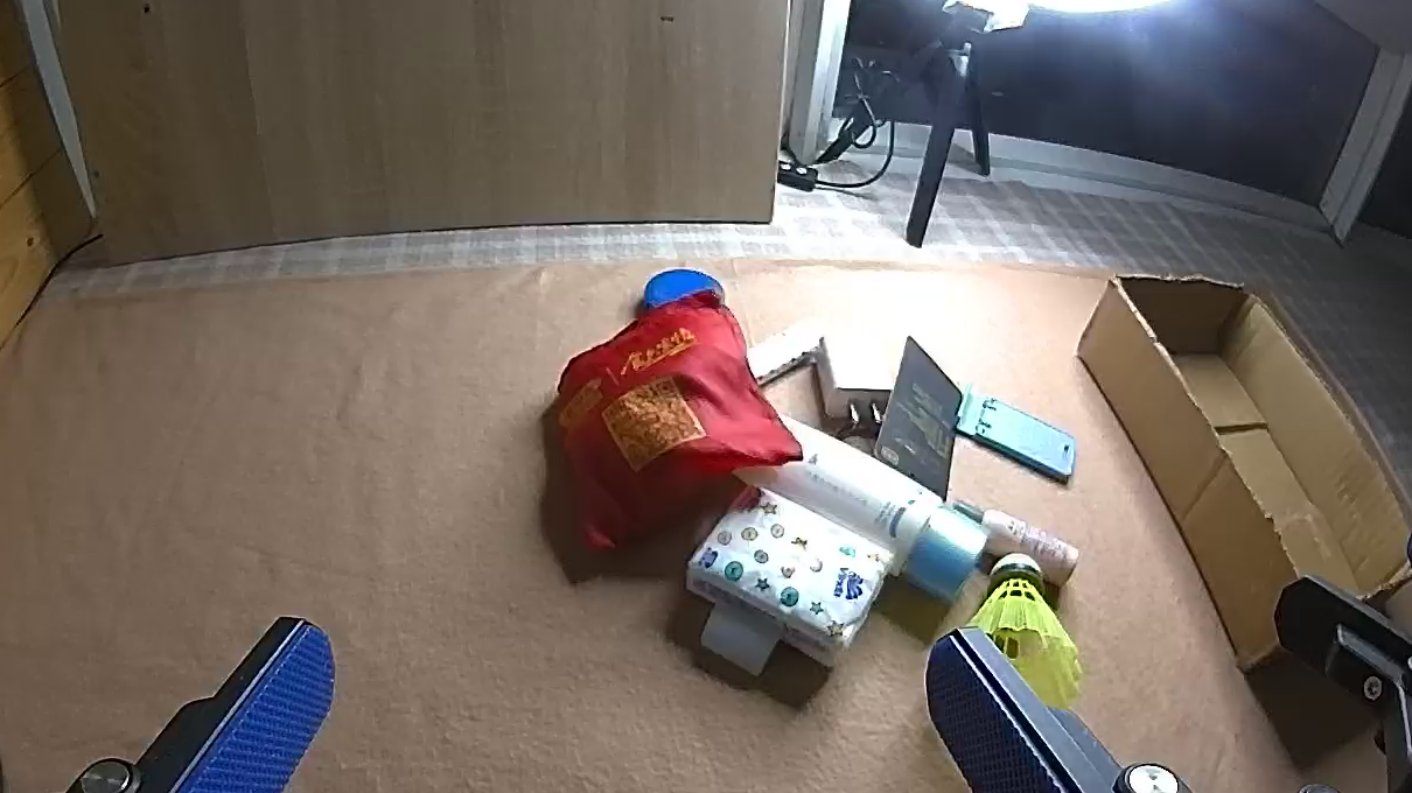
more remote of the shuttlecock and the red bag: red bag
estimated width of the red bag (cm): 9.2
